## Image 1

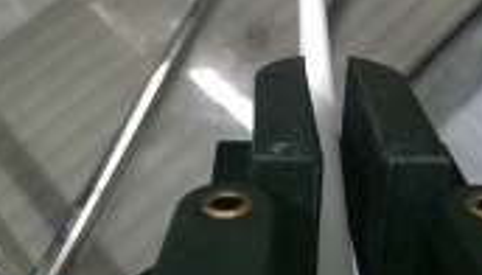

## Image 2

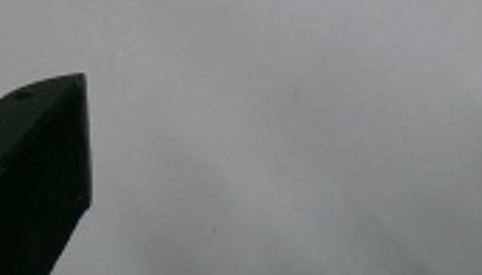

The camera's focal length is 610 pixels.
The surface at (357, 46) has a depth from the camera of 15.9 cm.
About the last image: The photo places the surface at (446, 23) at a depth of 16.0 cm.
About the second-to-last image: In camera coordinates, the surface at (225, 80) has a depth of 23.0 cm.
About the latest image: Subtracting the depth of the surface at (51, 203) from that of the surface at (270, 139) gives 6.3 cm.
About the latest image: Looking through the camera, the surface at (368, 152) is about 14.1 cm away.
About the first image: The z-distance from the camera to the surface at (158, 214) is 21.0 cm.
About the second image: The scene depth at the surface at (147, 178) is 14.4 cm.
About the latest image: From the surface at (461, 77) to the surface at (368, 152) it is 3.3 cm.
